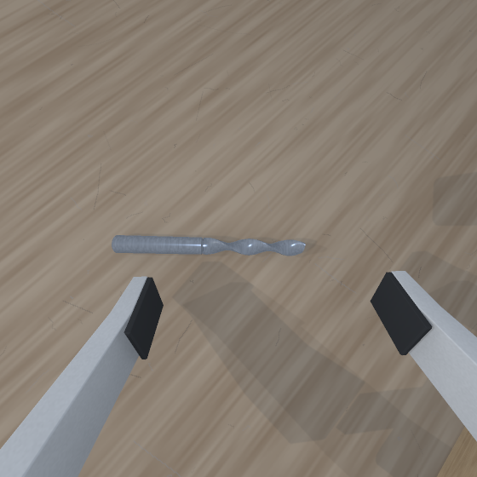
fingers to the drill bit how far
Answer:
Roughly 3.7 cm
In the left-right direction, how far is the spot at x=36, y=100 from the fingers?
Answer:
Left by 11.7 cm
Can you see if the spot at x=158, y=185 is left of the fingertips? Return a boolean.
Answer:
True
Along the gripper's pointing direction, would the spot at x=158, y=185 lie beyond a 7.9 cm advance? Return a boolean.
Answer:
False
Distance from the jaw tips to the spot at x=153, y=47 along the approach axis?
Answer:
Roughly 11.2 cm
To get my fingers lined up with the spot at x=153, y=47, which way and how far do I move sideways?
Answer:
Left by 6.1 cm
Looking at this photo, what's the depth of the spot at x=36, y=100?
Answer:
Roughly 11.5 cm
